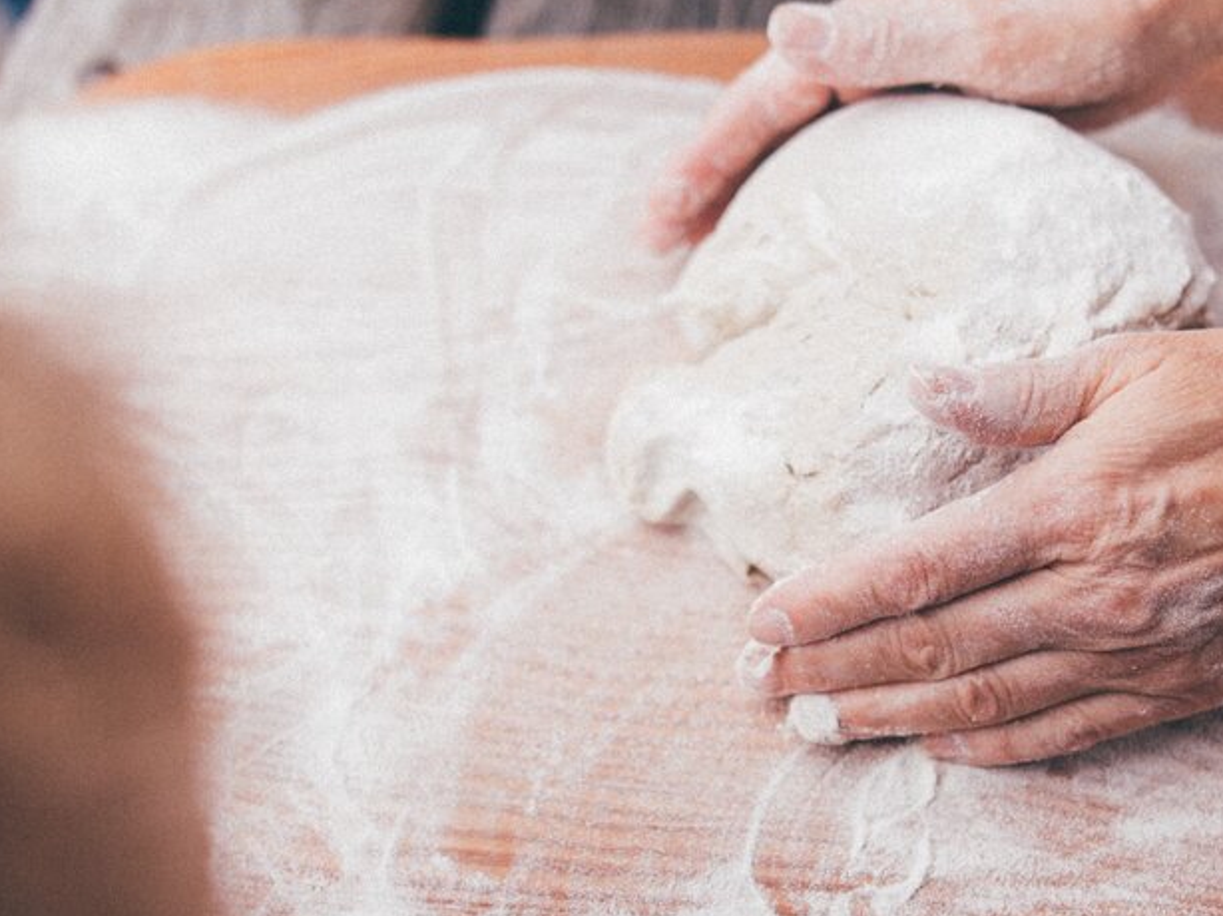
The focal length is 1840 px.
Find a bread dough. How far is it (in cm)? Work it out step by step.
Position in the image: (883, 305)
Edges: (632, 502), (1110, 156)
Size in the image = sqrt((1110 - 632)^2 + (502 - 156)^2) = 590 px
True size: about 15.5 cm
Depth = focal length * true size / size in the image = 1840 * 15.5 / 590 = 48.3 cm
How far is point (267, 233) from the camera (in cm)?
59.2
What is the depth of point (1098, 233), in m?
0.475
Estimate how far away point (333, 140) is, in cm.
61.3
